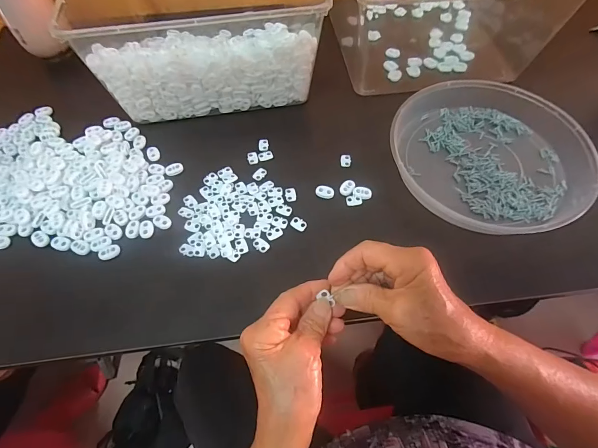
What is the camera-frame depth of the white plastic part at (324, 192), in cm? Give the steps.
Edges: (315, 192), (334, 192)
Actual size across the line of sight ≈ 2.4 cm
Size in the image = 334 − 315 = 19 px
Focal length ≈ 330 px
Distance = focal length × actual size / size in the image = 330 × 2.4 / 19 = 41.7 cm
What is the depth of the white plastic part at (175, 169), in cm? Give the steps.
Edges: (165, 172), (183, 167)
Actual size across the line of sight ≈ 2.5 cm
Size in the image = √((183 − 165)² + (172 − 167)²) = 19 px
Distance = focal length × actual size / size in the image = 330 × 2.5 / 19 = 43.4 cm
